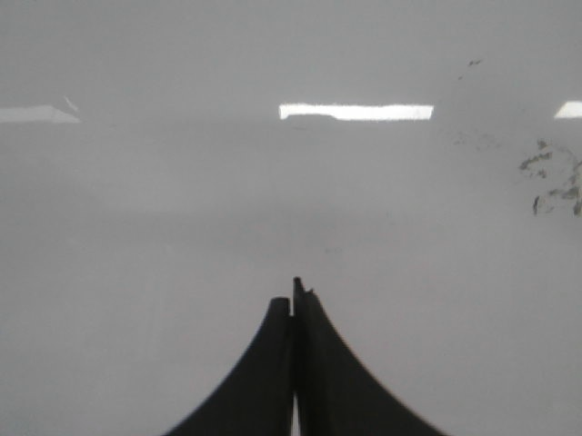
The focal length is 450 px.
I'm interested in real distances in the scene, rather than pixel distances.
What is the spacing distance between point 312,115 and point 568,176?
0.660 ft

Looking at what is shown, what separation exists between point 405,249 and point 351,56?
0.155m

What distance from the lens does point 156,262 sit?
36.9 cm

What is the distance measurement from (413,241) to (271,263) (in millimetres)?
115

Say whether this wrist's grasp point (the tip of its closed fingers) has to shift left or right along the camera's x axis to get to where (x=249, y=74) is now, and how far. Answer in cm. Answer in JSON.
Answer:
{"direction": "left", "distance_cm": 3.2}

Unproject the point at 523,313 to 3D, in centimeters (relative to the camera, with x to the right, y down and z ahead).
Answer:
(19.0, 8.6, 36.5)

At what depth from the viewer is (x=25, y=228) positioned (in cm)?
36.9

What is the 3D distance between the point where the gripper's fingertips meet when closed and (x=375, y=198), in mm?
248

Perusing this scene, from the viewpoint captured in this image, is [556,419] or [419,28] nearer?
[419,28]

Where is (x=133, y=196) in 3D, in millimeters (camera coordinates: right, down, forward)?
(-124, -9, 361)

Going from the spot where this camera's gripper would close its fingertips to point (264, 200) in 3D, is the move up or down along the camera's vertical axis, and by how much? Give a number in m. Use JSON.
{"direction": "up", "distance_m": 0.038}

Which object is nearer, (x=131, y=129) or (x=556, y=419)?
(x=131, y=129)

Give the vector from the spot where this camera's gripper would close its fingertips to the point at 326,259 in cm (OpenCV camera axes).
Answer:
(2.8, 1.0, 24.6)

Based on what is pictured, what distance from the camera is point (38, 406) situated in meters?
0.399

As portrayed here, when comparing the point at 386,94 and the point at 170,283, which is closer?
the point at 386,94

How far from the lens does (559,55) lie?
0.331 meters

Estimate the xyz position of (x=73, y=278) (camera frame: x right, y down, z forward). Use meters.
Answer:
(-0.178, 0.059, 0.374)

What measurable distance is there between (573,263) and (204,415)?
37.5 centimetres

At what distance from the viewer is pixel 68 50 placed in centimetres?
34.3

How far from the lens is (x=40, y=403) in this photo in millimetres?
398

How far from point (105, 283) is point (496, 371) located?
33.1 cm

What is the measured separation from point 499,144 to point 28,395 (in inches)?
17.60

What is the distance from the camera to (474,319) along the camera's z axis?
1.203 ft

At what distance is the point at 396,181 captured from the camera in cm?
35.0

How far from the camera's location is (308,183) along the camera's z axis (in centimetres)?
35.3
